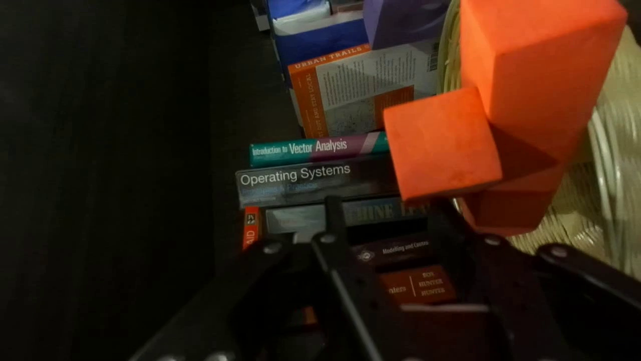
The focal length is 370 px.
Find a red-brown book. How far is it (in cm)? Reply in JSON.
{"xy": [418, 285], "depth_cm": 29.8}
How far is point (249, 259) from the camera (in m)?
0.111
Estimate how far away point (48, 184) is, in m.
0.228
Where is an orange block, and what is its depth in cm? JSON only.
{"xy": [442, 143], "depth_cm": 13.7}
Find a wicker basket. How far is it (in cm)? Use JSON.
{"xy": [615, 100], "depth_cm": 14.7}
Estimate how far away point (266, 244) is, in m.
0.117
